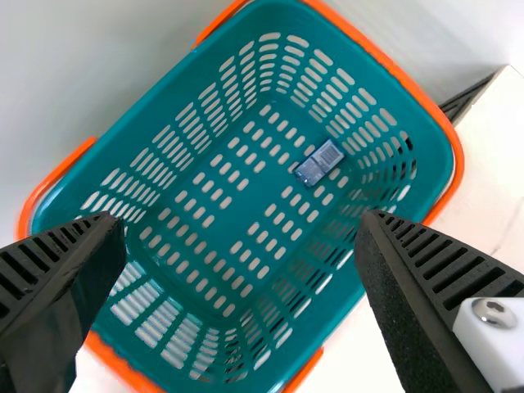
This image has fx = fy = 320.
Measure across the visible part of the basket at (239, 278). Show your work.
True size ≈ 38.9 cm
Edge pixels: (96, 351), (388, 59)
Apparent size = sqrt((388 - 96)^2 + (351 - 59)^2) = 413 px
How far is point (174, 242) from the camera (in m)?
0.463
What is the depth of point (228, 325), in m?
0.432
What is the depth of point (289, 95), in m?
0.474
